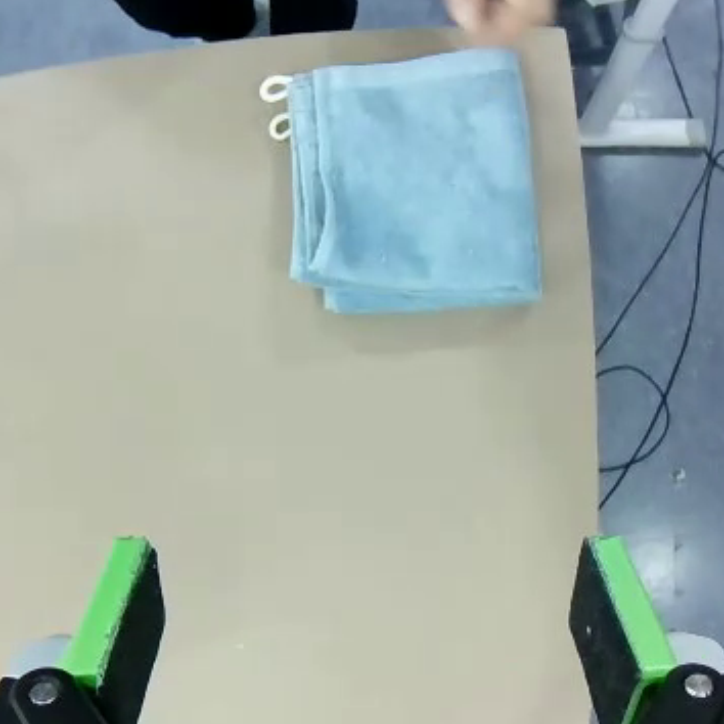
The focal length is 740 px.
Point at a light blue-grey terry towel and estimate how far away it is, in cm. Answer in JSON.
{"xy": [412, 152], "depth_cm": 54.1}
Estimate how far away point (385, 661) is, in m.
0.54
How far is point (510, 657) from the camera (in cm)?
52.4
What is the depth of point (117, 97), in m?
0.60
